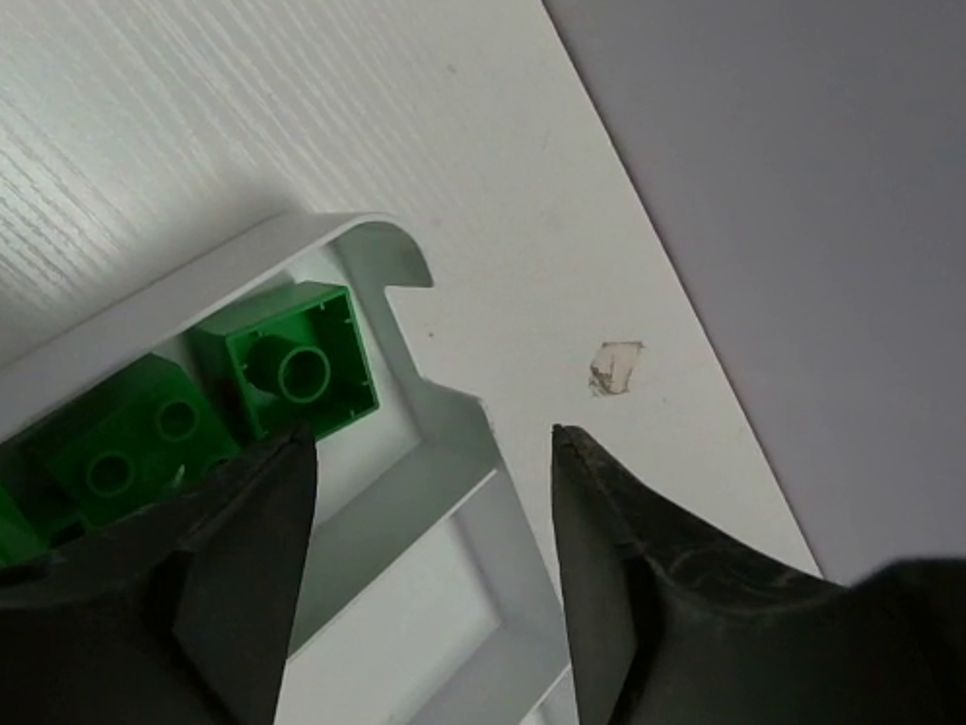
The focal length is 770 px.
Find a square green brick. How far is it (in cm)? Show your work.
Location: (142, 436)
Edges: (64, 490), (202, 395)
Size in the image = √((202 − 64)² + (490 − 395)²) = 168 px
Actual size ≈ 3.1 cm
Depth = focal length × actual size ÷ size in the image = 770 × 3.1 ÷ 168 = 14.2 cm
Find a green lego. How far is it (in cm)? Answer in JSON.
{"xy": [280, 356], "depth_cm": 16.6}
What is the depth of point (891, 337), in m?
0.272
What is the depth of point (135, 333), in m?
0.145
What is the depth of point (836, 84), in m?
0.207
